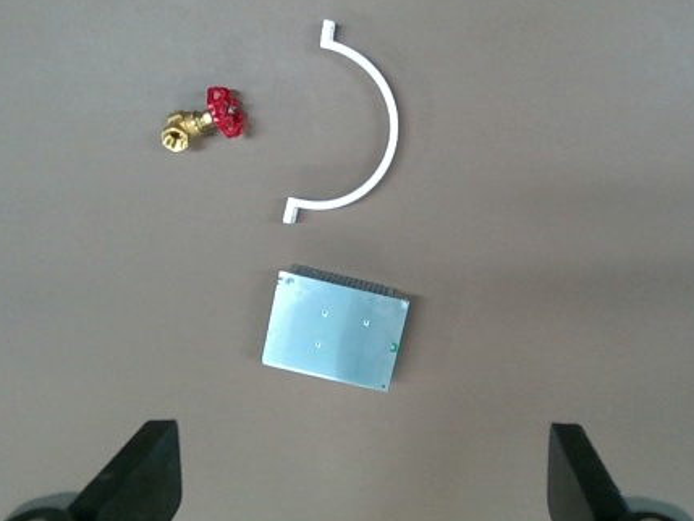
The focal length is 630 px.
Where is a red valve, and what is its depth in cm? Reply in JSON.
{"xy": [224, 101], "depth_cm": 57.9}
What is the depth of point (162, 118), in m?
0.624
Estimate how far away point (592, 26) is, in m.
0.601
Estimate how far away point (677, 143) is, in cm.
61.9
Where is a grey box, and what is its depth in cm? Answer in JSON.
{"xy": [335, 326], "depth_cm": 61.9}
